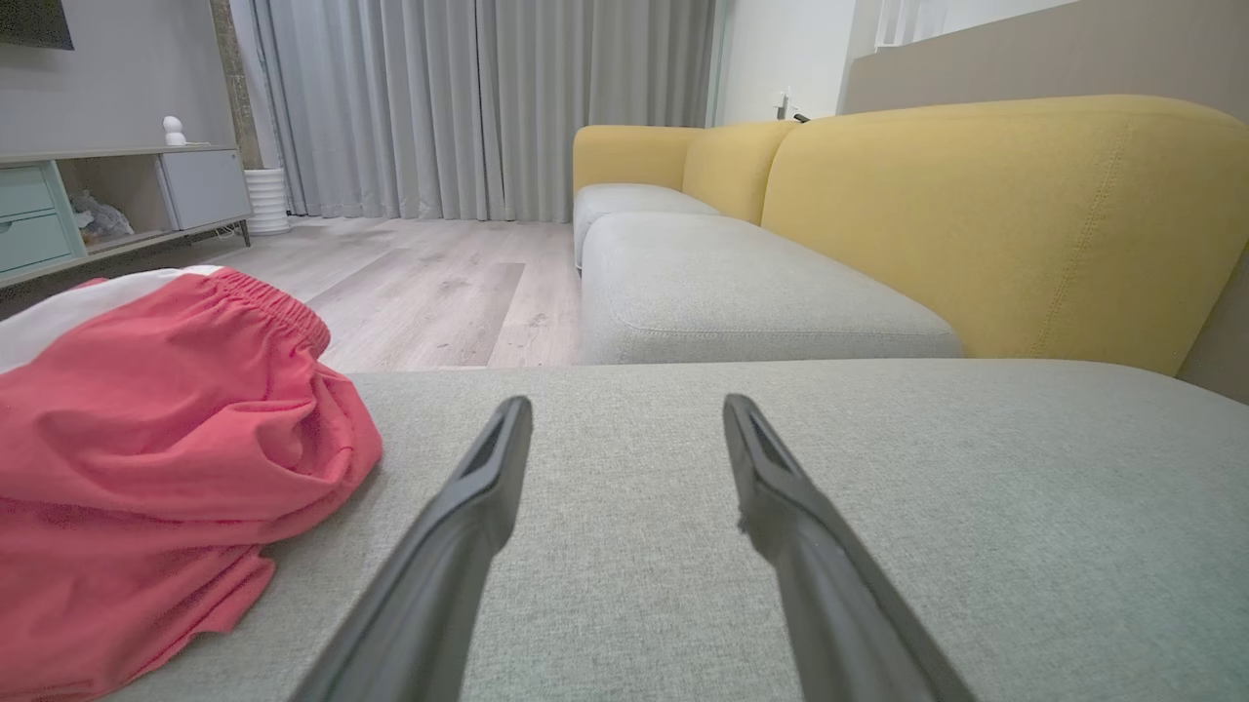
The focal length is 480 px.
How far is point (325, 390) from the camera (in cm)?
24.1
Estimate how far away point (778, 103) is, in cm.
217.1
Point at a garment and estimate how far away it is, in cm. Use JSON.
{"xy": [145, 438], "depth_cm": 17.6}
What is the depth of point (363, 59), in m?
3.034
